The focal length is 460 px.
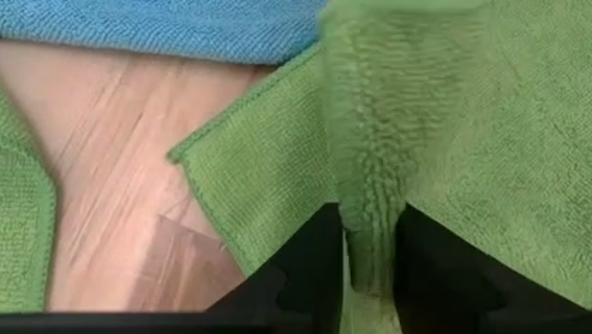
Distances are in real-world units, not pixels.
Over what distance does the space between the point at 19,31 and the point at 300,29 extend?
0.11 meters

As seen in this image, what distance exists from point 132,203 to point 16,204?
41 millimetres

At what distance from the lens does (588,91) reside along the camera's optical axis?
0.642 ft

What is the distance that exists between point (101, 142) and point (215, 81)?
5.0 centimetres

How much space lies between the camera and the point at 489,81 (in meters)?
0.19

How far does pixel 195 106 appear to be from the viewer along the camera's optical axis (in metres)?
0.19

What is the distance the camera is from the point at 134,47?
0.18 meters

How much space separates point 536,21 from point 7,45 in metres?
0.23

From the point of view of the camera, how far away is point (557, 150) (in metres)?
0.19

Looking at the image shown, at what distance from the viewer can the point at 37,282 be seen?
0.17 metres

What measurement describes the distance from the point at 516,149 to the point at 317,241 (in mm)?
141

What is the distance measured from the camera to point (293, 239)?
0.08m

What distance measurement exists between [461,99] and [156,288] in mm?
141

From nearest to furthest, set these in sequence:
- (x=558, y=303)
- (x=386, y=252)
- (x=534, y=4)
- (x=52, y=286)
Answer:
(x=558, y=303)
(x=386, y=252)
(x=52, y=286)
(x=534, y=4)

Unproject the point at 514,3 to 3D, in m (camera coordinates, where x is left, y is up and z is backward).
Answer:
(-0.101, 0.075, -0.202)

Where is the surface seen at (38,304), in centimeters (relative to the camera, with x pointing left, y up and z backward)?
(9.1, -4.9, -16.8)

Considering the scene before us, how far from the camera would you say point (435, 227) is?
0.09m

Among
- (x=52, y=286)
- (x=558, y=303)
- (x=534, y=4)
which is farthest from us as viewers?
(x=534, y=4)

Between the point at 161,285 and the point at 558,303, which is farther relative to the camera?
the point at 161,285

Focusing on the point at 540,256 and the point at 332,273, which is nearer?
the point at 332,273

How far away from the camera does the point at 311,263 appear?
0.07 meters

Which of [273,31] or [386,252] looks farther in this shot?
[273,31]

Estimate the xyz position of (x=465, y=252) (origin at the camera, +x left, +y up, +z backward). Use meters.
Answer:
(-0.028, -0.014, -0.076)
